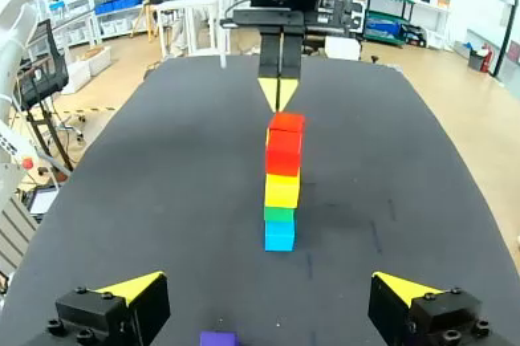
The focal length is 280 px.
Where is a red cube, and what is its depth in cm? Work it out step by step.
Position in the image: (284, 151)
Edges: (281, 174), (285, 131)
Size in pixels = √((285 − 281)² + (174 − 131)²) = 43 px
True size ≈ 3.8 cm
Depth = focal length × true size / size in pixels = 280 × 3.8 / 43 = 24.7 cm
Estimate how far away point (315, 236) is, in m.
0.318
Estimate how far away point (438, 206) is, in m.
0.350
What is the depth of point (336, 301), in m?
0.259
